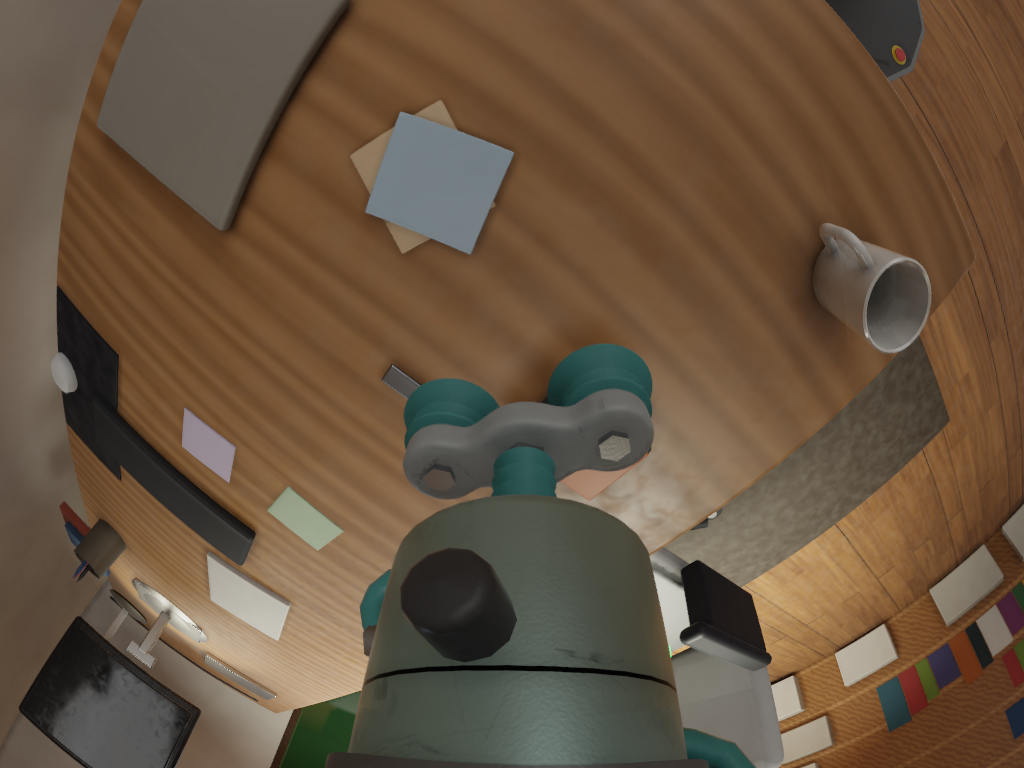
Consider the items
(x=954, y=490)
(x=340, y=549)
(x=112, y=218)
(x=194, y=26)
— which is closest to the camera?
(x=194, y=26)

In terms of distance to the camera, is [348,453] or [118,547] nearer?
[348,453]

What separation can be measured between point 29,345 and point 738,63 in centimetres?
174.8

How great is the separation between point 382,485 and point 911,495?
2.20 meters

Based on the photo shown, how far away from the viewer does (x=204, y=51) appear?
266 mm

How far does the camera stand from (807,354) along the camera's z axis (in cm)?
37.7

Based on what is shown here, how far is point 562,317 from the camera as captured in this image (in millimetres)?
396

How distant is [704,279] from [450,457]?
335mm

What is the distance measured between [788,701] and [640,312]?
3.40 meters

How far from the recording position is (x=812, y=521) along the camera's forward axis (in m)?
1.42

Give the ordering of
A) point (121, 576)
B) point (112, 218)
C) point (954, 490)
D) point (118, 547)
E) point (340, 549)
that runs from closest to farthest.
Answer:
point (112, 218) → point (340, 549) → point (118, 547) → point (121, 576) → point (954, 490)

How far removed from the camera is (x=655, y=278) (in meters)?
0.37

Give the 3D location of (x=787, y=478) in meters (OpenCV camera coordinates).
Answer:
(1.020, 0.350, 1.331)

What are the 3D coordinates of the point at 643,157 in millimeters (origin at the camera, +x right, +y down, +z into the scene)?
(111, -192, 316)

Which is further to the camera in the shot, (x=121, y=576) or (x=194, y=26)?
(x=121, y=576)

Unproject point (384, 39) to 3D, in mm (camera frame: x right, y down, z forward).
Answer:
(-114, -308, 283)

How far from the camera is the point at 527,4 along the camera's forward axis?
0.26 metres

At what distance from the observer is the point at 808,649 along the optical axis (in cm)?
200.5

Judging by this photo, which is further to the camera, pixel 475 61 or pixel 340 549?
pixel 340 549

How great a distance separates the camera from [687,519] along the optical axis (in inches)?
19.80

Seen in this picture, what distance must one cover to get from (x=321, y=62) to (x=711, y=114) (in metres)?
0.36

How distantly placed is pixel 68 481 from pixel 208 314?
6.199 feet

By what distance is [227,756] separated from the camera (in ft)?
5.46
